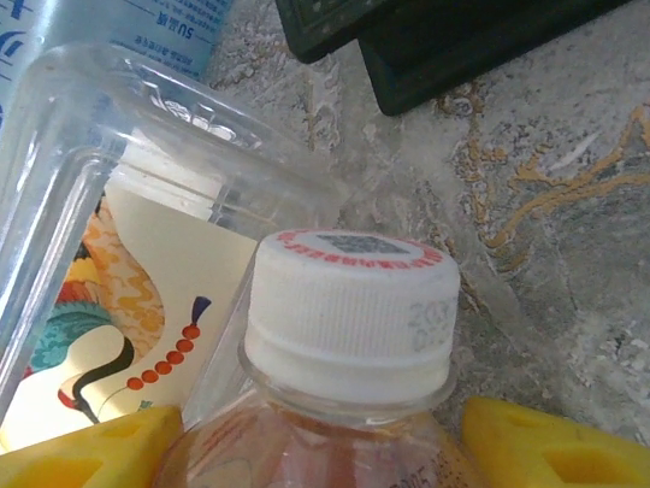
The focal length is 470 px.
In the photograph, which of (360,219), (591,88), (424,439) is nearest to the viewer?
(424,439)

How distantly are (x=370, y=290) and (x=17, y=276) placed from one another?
0.242 ft

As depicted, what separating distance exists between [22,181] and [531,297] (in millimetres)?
104

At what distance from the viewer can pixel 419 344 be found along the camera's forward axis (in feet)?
0.224

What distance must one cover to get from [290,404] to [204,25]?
0.357 ft

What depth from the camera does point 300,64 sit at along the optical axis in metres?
0.128

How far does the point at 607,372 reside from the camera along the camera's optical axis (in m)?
0.092

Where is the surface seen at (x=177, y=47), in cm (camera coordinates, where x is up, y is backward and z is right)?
(5.3, -12.6, -4.0)

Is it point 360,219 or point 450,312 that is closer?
point 450,312

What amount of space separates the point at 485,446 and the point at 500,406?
0.011m

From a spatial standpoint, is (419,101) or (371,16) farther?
(419,101)

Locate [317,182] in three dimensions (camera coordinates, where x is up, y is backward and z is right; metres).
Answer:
(0.016, -0.125, -0.002)

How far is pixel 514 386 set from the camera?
0.330 ft

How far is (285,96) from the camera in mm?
130

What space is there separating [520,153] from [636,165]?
0.069 ft

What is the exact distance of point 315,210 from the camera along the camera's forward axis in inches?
4.87

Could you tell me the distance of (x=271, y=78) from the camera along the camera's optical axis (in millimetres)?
133

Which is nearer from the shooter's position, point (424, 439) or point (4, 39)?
point (424, 439)

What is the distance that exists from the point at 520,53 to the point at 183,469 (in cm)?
10.1

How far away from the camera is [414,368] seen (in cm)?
6.9

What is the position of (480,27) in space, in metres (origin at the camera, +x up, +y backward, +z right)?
(0.044, -0.096, 0.032)

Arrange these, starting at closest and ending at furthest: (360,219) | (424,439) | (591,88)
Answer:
(424,439) → (591,88) → (360,219)

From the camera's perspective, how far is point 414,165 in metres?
0.112
